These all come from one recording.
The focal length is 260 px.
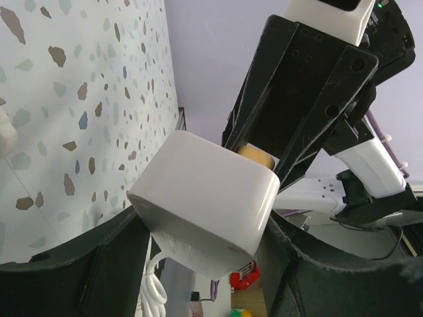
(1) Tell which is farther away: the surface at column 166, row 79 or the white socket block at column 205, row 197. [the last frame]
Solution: The surface at column 166, row 79 is farther.
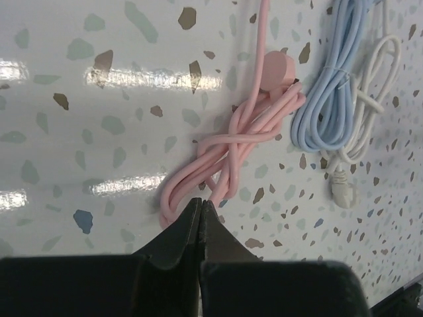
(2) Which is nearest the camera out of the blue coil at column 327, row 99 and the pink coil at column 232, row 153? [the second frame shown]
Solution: The pink coil.
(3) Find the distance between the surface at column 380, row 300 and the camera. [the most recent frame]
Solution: Roughly 20.5 inches.
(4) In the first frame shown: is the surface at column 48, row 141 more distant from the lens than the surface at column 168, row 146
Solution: yes
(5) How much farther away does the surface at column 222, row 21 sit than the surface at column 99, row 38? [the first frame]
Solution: About 12.7 inches further away.
